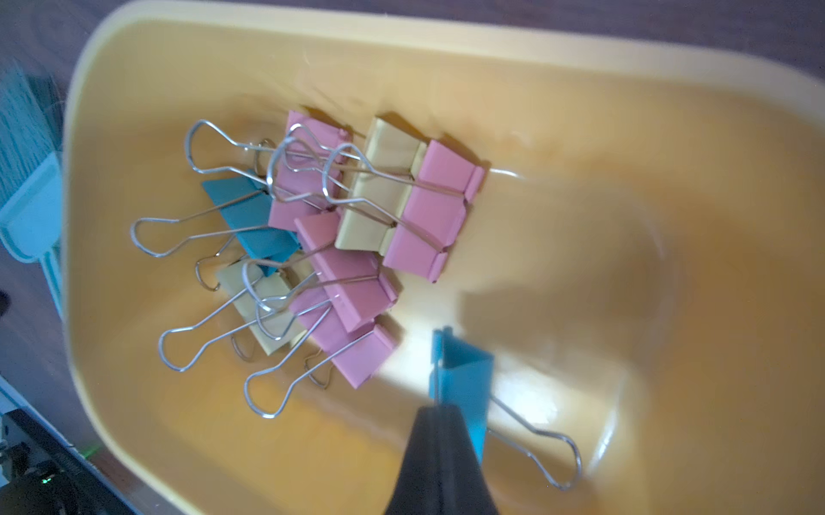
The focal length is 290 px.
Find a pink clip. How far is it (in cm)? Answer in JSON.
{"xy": [362, 299], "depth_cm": 13.4}
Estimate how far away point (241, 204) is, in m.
0.152
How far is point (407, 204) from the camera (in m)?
0.123
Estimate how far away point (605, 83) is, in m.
0.061
